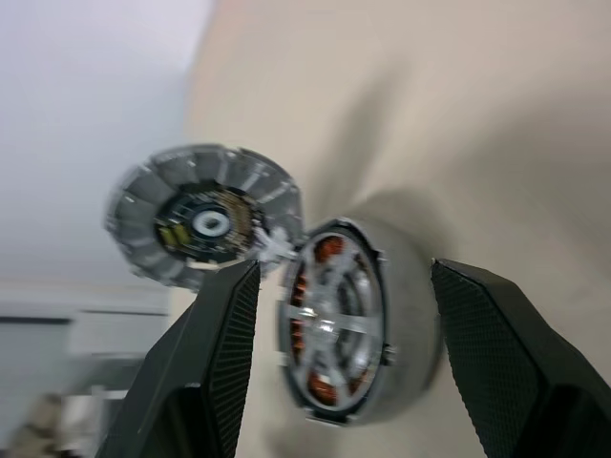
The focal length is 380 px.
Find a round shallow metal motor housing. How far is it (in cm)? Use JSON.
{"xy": [359, 338], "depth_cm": 16.0}
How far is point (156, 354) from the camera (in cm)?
6.6
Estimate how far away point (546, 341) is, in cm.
6.6
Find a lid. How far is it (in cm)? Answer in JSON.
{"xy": [215, 205], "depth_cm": 17.7}
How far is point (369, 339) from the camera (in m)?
0.15
